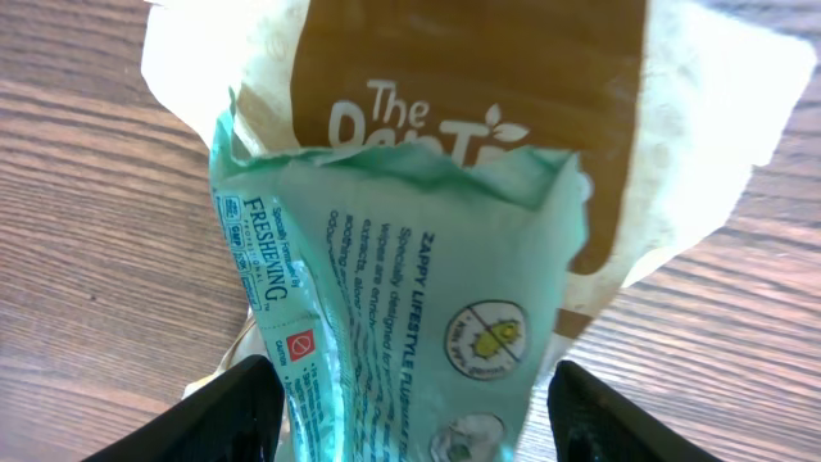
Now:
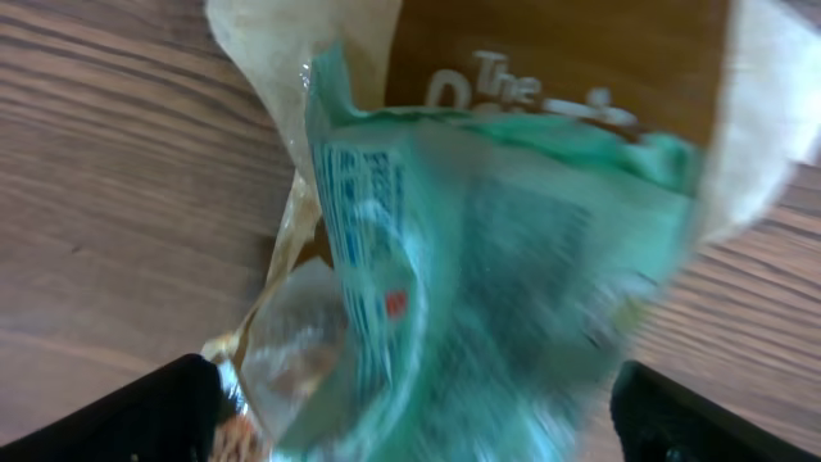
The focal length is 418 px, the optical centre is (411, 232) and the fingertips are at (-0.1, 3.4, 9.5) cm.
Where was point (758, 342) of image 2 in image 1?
[779, 368]
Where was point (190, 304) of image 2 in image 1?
[195, 345]
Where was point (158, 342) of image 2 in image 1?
[171, 383]
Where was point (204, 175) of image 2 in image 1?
[196, 222]
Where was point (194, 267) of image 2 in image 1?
[196, 309]
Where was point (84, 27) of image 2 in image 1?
[82, 98]
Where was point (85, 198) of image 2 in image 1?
[97, 250]
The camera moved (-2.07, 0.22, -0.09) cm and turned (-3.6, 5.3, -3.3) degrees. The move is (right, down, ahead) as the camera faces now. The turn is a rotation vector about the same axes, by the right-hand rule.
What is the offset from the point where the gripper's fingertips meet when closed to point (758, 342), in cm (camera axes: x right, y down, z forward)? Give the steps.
In image 1: (779, 368)
Lens distortion: small
Corrected for the turn = (779, 368) rotated by (3.6, -5.3, 3.3) degrees = (703, 349)
Shift in x = 703 − 758 = -55 px
Pixels from centre = 703 − 411 = 292 px
Depth = (focal length × move right − pixels from centre × move ahead) ÷ shift = (418 × (-2.07) − 292 × (-0.09)) ÷ (-55) = (-865.26 − (-26.28)) ÷ (-55) = -838.98 ÷ (-55) = 15.3 cm
Right of the camera ≈ 12.9 cm
Down from the camera ≈ 4.1 cm
From the fingertips = (right, down, depth) − fingertips = (12.9, 4.1, 15.3) − (-0.1, 3.4, 9.5) = (13.0, 0.7, 5.8) cm
If I closed now, would that point be between the fingertips? no
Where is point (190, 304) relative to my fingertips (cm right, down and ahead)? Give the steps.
In image 1: (195, 345)
Lens distortion: small
Corrected for the turn = (195, 345) rotated by (3.6, -5.3, 3.3) degrees = (141, 308)
Shift in x = 141 − 190 = -49 px
Pixels from centre = 141 − 411 = -270 px
Depth = (focal length × move right − pixels from centre × move ahead) ÷ shift = (418 × (-2.07) − (-270) × (-0.09)) ÷ (-49) = (-865.26 − 24.3) ÷ (-49) = -889.56 ÷ (-49) = 18.2 cm
Right of the camera ≈ -9.8 cm
Down from the camera ≈ 3.2 cm
From the fingertips = (right, down, depth) − fingertips = (-9.8, 3.2, 18.2) − (-0.1, 3.4, 9.5) = (-9.7, -0.2, 8.7) cm
If I closed now, would that point be between the fingertips? no
